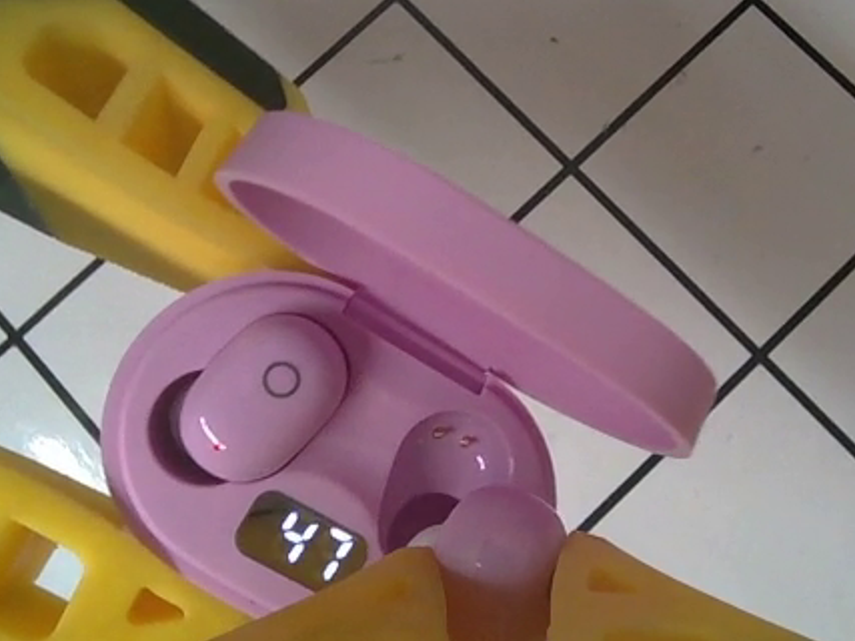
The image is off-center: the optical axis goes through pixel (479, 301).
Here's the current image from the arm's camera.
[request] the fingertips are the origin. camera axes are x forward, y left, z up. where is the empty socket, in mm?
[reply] (11, 7, 14)
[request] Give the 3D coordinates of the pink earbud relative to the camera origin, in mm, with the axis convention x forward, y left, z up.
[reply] (81, -2, -28)
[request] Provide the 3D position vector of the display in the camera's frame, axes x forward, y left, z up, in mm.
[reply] (96, 21, -30)
